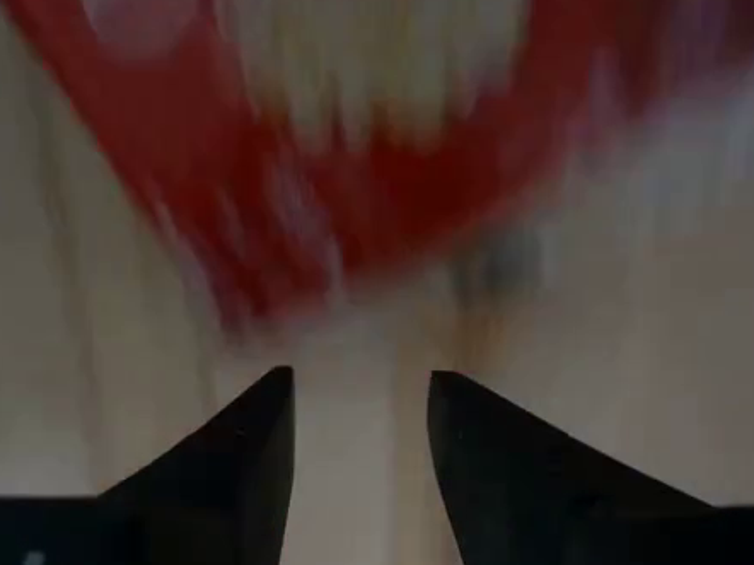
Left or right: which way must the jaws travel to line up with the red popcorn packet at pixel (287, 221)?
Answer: left
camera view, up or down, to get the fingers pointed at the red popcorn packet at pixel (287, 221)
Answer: It has to go up to point at the red popcorn packet at pixel (287, 221).
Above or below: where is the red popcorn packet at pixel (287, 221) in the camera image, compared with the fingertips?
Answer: In the camera image, the red popcorn packet at pixel (287, 221) is above the fingertips.
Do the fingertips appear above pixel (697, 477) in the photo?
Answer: Yes.
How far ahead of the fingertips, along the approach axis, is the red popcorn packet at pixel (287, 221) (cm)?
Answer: Roughly 0.7 centimetres ahead of the tips.
